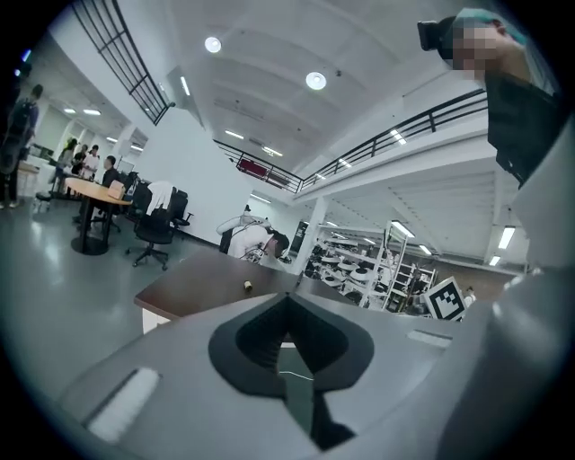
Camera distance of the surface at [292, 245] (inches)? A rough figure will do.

281 inches.

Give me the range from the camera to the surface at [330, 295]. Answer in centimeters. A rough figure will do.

97 centimeters.

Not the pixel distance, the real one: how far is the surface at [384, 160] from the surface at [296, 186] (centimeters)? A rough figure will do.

476 centimeters.

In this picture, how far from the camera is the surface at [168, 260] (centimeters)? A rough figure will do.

174 centimeters.

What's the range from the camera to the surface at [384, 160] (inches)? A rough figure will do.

69 inches.

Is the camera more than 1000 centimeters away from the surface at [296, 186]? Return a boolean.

False

